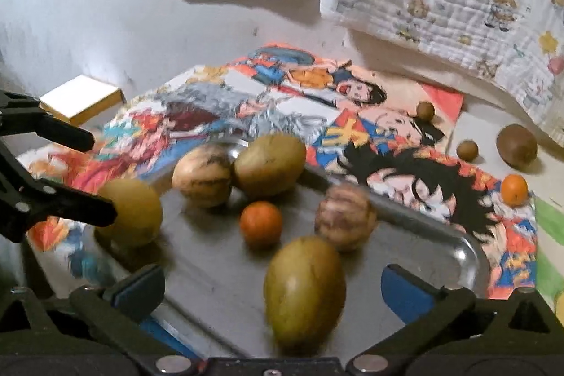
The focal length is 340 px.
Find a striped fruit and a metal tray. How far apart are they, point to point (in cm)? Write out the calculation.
Striped fruit: pixel (345, 222), depth ≈ 23.6 cm
Metal tray: pixel (213, 305), depth ≈ 22.2 cm
Difference in the image plane ≈ 11.0 cm
Depth difference = 23.6 − 22.2 = 1.4 cm
Total distance = √(difference in the image plane² + depth difference²) = √(11.0² + 1.4²) = 11.1 cm
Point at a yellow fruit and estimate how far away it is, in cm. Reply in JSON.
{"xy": [135, 200], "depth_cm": 23.4}
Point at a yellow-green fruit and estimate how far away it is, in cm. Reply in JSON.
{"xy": [305, 283], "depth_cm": 18.2}
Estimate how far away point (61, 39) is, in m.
1.157
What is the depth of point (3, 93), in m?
0.200
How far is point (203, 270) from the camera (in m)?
0.245
